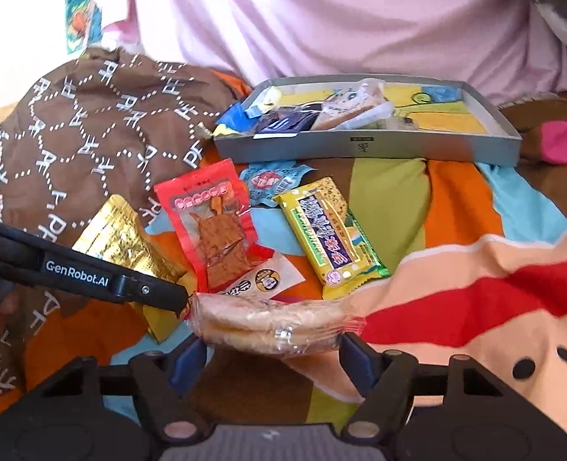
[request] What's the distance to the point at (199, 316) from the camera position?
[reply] Roughly 128mm
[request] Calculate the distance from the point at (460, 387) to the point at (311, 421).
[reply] Roughly 91mm
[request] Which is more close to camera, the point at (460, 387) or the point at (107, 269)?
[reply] The point at (460, 387)
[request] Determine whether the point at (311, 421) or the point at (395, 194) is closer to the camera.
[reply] The point at (311, 421)
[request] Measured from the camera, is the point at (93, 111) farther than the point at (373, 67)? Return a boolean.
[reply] False
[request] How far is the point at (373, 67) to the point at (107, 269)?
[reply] Roughly 510mm
